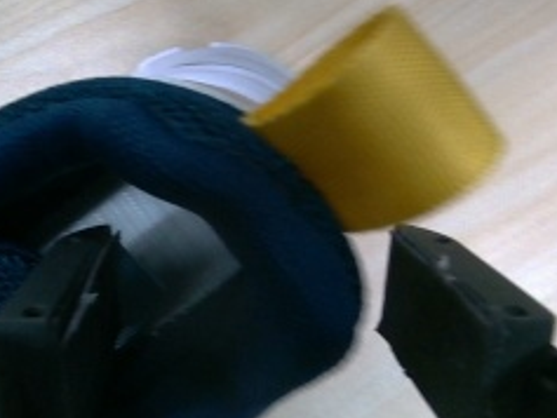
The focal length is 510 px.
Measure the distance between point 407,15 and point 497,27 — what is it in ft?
0.10

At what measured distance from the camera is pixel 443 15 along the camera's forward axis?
0.18 meters

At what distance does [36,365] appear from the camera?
6.3 centimetres

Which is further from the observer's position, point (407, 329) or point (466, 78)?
point (466, 78)

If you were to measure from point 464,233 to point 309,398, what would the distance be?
77 millimetres

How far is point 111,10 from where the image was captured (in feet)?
0.50

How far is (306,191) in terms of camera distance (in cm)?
8.7

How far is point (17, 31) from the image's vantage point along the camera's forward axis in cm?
14.6

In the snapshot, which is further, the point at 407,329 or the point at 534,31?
the point at 534,31

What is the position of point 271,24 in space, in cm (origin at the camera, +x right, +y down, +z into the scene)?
(-0.3, -5.8, 16.3)

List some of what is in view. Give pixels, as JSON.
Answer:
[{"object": "navy shoe collar", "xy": [175, 184]}]

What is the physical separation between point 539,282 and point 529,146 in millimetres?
47

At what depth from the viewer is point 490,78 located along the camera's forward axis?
0.18m

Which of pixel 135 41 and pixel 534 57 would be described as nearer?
pixel 135 41

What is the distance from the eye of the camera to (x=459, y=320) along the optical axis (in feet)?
0.27

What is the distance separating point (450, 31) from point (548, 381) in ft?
0.43

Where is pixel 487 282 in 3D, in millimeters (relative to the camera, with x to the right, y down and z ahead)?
(32, 12, 85)

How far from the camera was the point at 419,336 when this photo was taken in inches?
3.66
